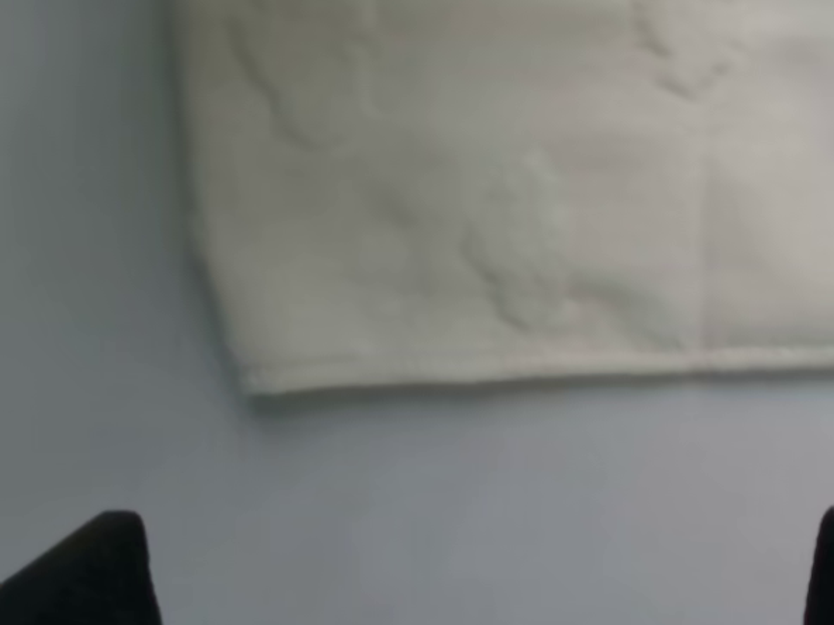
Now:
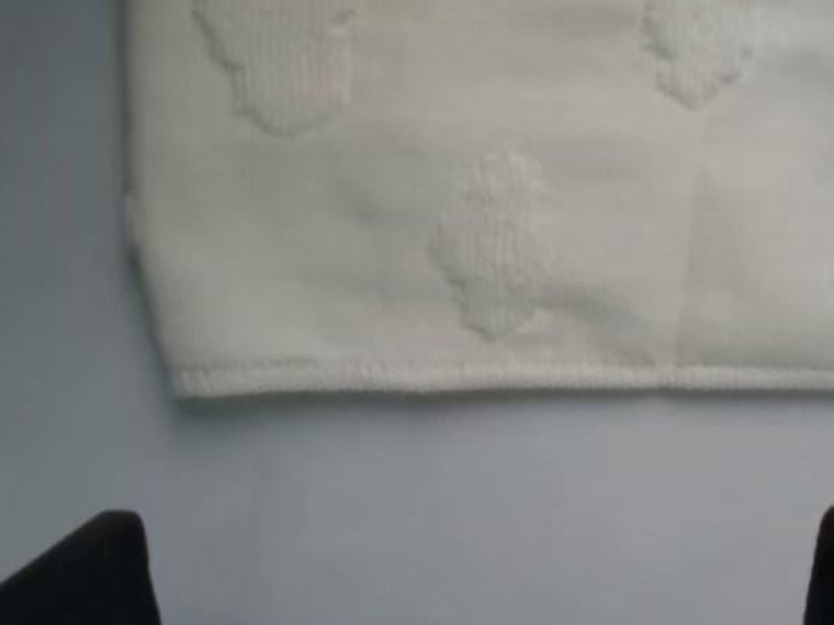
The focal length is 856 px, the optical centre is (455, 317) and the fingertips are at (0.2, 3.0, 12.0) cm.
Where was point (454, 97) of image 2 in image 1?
[469, 105]
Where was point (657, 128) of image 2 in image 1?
[658, 120]
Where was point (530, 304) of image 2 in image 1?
[559, 295]
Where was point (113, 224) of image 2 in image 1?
[179, 239]
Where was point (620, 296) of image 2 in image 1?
[641, 283]
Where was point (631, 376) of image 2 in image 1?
[661, 361]
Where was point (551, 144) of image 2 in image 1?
[562, 143]
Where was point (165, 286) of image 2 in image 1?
[228, 292]
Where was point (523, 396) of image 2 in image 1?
[561, 383]
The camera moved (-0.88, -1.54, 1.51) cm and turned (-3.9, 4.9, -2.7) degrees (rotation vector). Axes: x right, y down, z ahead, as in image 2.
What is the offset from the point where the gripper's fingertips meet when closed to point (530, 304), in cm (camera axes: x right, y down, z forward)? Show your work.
Same point in image 1: (559, 295)
Lens distortion: small
With the camera's turn undone = (559, 295) rotated by (3.9, -4.9, 2.7) degrees = (488, 240)
Parallax in y = 240 - 304 = -64 px
Pixels from centre = 240 - 317 = -77 px
Depth = (focal length × move down - pixels from centre × move ahead) / parallax = (856 × (-1.54) - (-77) × 1.51) / (-64) = (-1318.24 - (-116.27)) / (-64) = -1201.97 / (-64) = 18.8 cm
Right of the camera = (x - centre x) × depth / focal length = (530 - 455) × 18.8 / 856 = 1.6 cm
Down from the camera = (y - centre y) × depth / focal length = (304 - 317) × 18.8 / 856 = -0.3 cm
Offset = (right, down, depth) - fingertips = (1.6, -0.3, 18.8) - (0.2, 3.0, 12.0) = (1.4, -3.3, 6.8) cm
Would the fingertips close on that exact spot? no
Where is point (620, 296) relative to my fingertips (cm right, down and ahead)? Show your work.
Same point in image 1: (641, 283)
Lens distortion: small
With the camera's turn undone = (641, 283) rotated by (3.9, -4.9, 2.7) degrees = (569, 232)
Parallax in y = 232 - 296 = -64 px
Pixels from centre = 232 - 317 = -85 px
Depth = (focal length × move down - pixels from centre × move ahead) / parallax = (856 × (-1.54) - (-85) × 1.51) / (-64) = (-1318.24 - (-128.35)) / (-64) = -1189.89 / (-64) = 18.6 cm
Right of the camera = (x - centre x) × depth / focal length = (620 - 455) × 18.6 / 856 = 3.6 cm
Down from the camera = (y - centre y) × depth / focal length = (296 - 317) × 18.6 / 856 = -0.5 cm
Offset = (right, down, depth) - fingertips = (3.6, -0.5, 18.6) - (0.2, 3.0, 12.0) = (3.4, -3.5, 6.6) cm
Would the fingertips close on that exact spot? no
